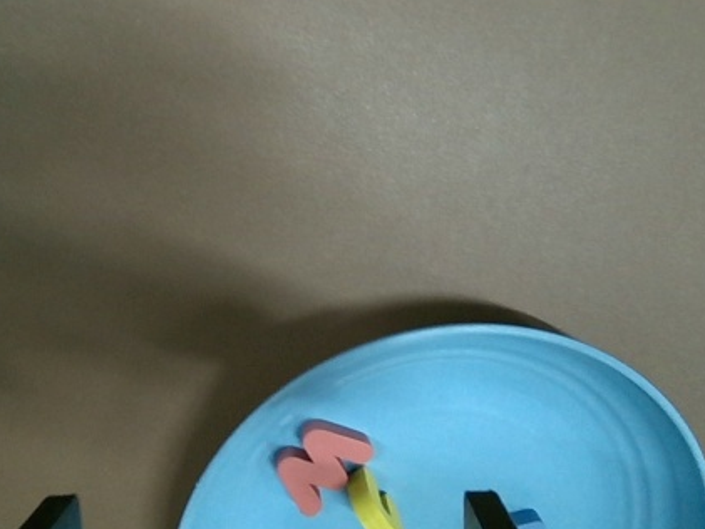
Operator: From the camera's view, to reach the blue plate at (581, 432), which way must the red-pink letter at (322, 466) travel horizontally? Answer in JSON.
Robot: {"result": "right"}
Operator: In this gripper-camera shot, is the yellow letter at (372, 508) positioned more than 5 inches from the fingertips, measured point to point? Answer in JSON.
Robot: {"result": false}
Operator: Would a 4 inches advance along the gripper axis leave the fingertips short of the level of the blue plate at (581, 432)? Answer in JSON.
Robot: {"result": false}
